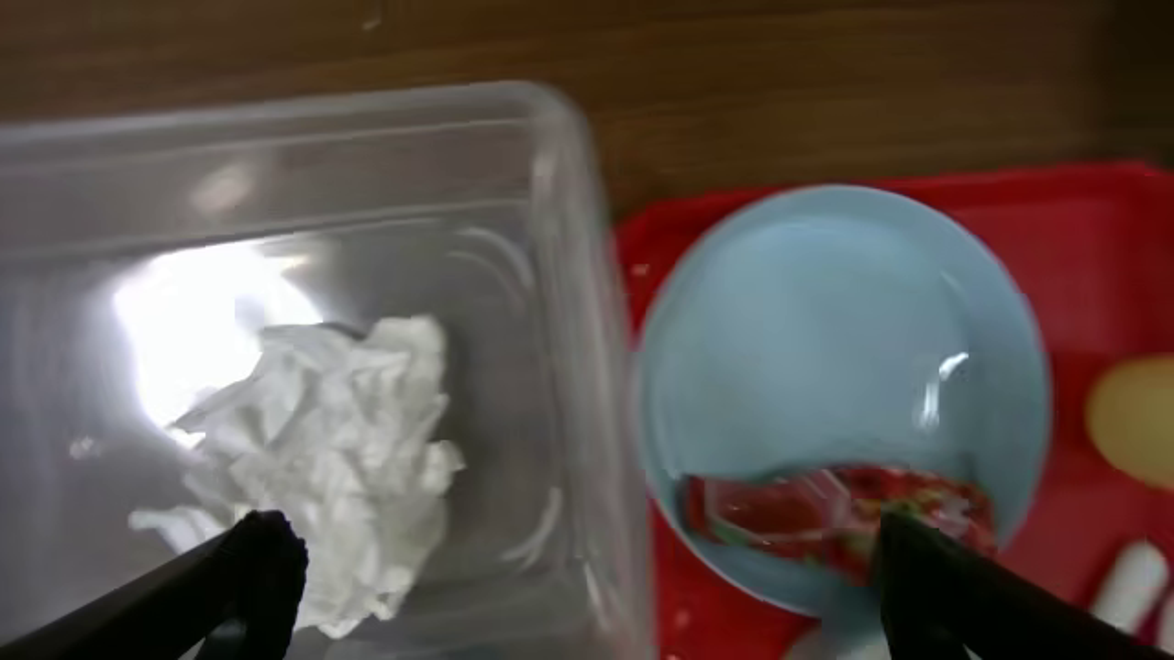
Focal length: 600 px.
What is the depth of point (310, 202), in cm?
24.2
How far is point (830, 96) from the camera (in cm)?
28.2
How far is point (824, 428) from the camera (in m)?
0.269
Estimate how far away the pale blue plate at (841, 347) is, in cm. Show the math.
True span ≈ 18.9 cm
Edges: (644, 466), (1030, 311)
Span in pixels = sqrt((1030 - 644)^2 + (466 - 311)^2) = 416 px
Depth = focal length * true span / span in pixels = 600 * 18.9 / 416 = 27.3 cm
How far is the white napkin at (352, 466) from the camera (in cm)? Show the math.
True span ≈ 9.8 cm
Edges: (227, 389), (445, 524)
Span in pixels = sqrt((445 - 227)^2 + (524 - 389)^2) = 256 px
Depth = focal length * true span / span in pixels = 600 * 9.8 / 256 = 23.0 cm
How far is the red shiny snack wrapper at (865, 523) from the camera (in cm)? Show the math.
True span ≈ 12.4 cm
Edges: (698, 535), (989, 515)
Span in pixels = sqrt((989 - 698)^2 + (535 - 515)^2) = 292 px
Depth = focal length * true span / span in pixels = 600 * 12.4 / 292 = 25.5 cm
